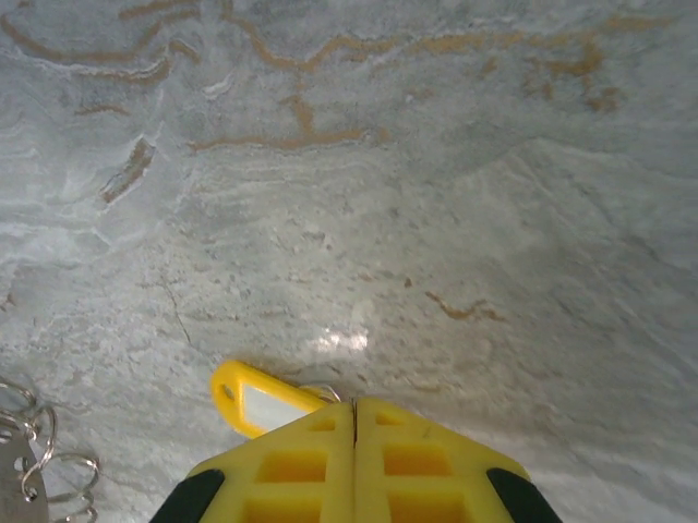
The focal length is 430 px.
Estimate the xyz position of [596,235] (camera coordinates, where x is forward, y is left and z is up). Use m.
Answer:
(0.075, -0.044, 0.005)

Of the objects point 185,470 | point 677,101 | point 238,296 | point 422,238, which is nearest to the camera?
point 677,101

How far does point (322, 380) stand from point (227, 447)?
1.79 inches

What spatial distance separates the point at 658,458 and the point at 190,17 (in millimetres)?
132

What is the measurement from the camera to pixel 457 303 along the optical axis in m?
0.088

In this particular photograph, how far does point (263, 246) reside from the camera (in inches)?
3.97

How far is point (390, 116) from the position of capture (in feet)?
0.266

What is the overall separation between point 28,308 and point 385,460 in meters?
0.136

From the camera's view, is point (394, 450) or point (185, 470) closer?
point (394, 450)

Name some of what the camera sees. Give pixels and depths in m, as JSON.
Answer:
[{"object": "tag", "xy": [253, 399], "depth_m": 0.112}]

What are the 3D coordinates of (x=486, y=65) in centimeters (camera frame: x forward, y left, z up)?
(7.3, -2.4, 3.4)

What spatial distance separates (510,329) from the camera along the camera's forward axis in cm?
8.6

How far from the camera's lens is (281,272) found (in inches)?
4.00

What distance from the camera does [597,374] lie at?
0.083 meters

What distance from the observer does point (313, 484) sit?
0.199 ft

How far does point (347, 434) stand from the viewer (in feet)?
0.247

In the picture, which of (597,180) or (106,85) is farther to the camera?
(106,85)
